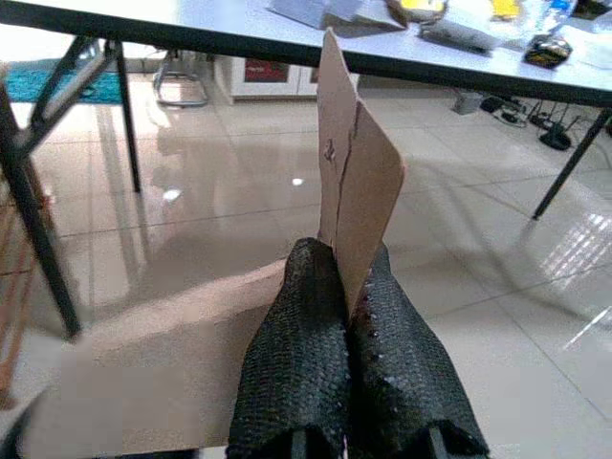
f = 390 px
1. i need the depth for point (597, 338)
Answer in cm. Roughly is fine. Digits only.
106
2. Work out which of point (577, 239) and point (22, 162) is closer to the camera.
point (22, 162)
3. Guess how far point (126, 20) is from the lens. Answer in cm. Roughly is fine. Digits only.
43
